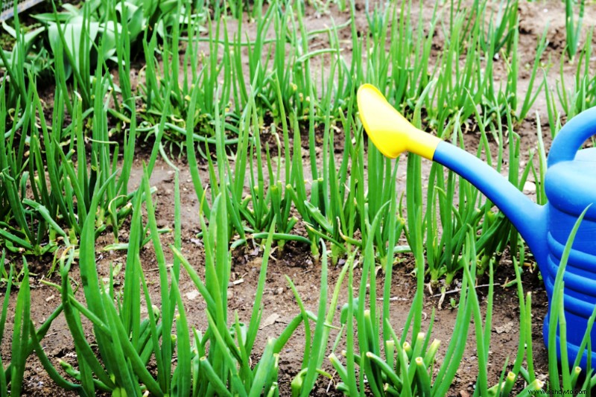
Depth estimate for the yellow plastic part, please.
1.23 m

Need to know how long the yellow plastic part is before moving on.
0.10 m

